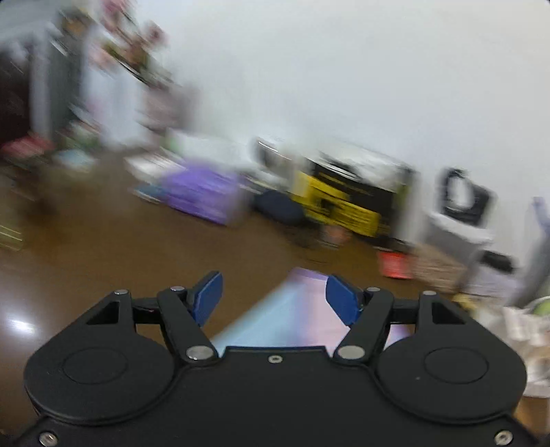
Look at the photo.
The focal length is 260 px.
> From the camera, how far is the point at x=240, y=44?
Around 57.0 centimetres
> Depth of the point at x=200, y=179 from the viewer?
Around 43.2 centimetres
> Hey, which is nearer the camera, the point at x=119, y=280 or the point at x=235, y=213?
The point at x=119, y=280
